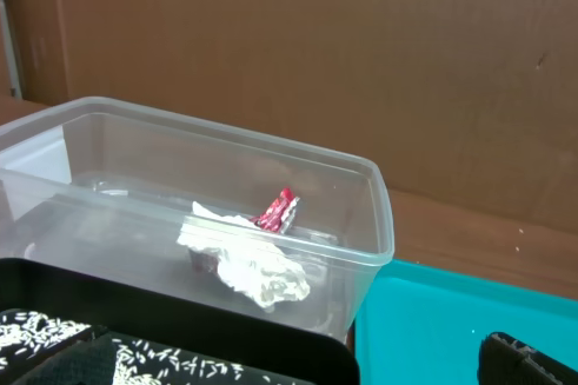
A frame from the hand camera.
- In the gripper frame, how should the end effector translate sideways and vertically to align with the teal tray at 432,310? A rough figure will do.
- Go 5 inches to the right and 7 inches down.
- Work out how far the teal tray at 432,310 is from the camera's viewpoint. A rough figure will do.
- Its depth is about 15 inches.
